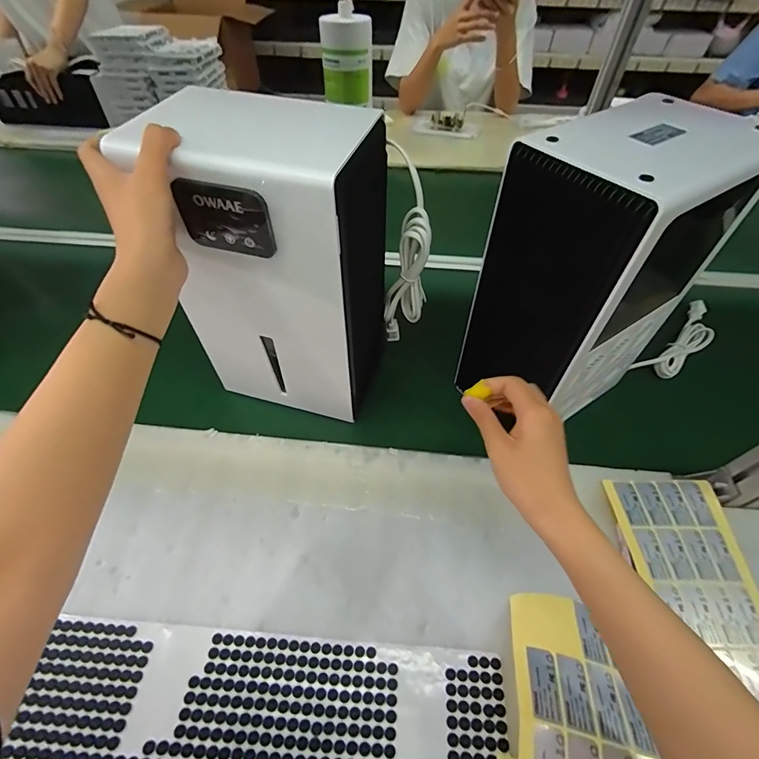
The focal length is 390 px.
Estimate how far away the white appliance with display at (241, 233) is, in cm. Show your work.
Edge pixels: (241, 91), (243, 395)
Real size ≈ 35.6 cm
Size in pixels = √((243 - 241)² + (395 - 91)²) = 304 px
Distance from the camera = focal length · real size / size in pixels = 390 · 35.6 / 304 = 45.7 cm
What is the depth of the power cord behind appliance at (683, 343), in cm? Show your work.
Edge pixels: (700, 299), (634, 369)
Real size ≈ 15.6 cm
Size in pixels = √((700 - 634)² + (369 - 299)²) = 96 px
Distance from the camera = focal length · real size / size in pixels = 390 · 15.6 / 96 = 63.4 cm
